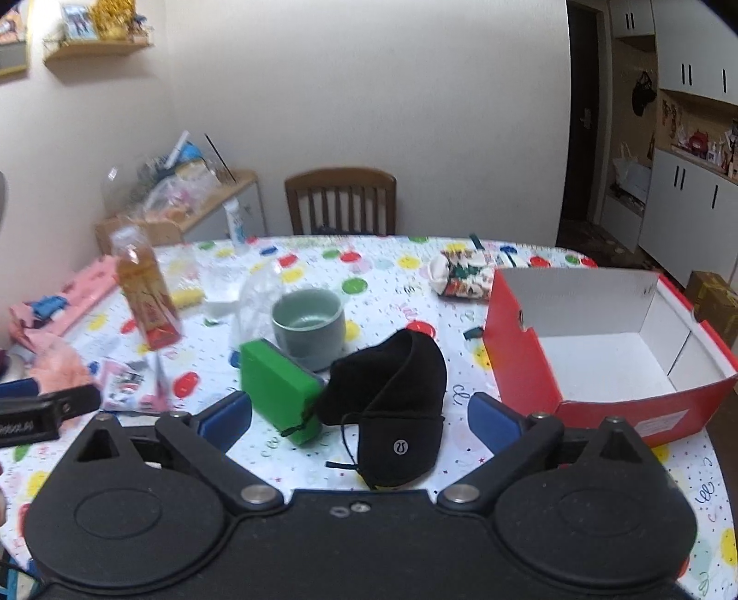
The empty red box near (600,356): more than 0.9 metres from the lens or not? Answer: no
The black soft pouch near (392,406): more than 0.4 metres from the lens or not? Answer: no
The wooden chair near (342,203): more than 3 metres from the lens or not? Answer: no
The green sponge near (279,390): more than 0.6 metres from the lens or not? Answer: no
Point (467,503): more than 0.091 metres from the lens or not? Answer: no
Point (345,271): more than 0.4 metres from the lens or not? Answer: yes
